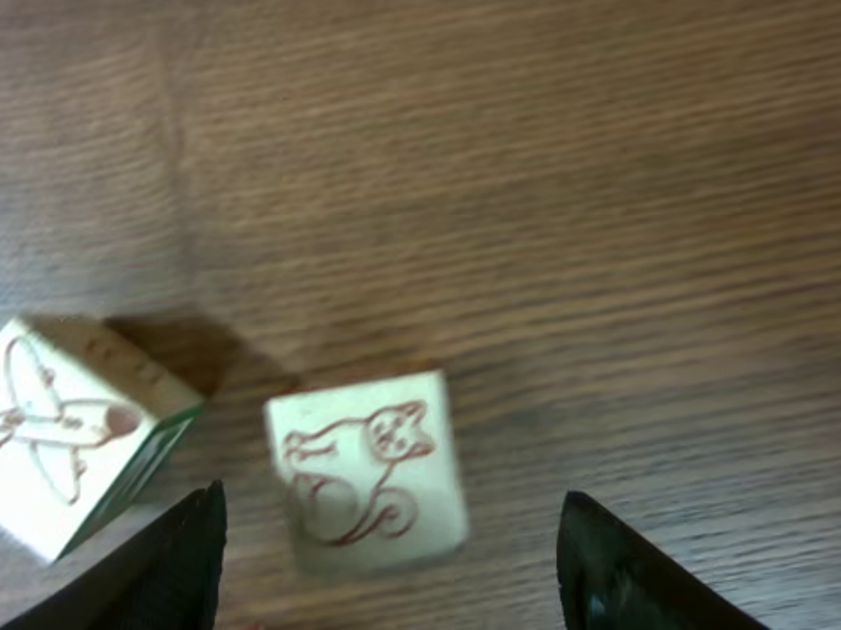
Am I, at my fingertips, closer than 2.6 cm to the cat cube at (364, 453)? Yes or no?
Yes.
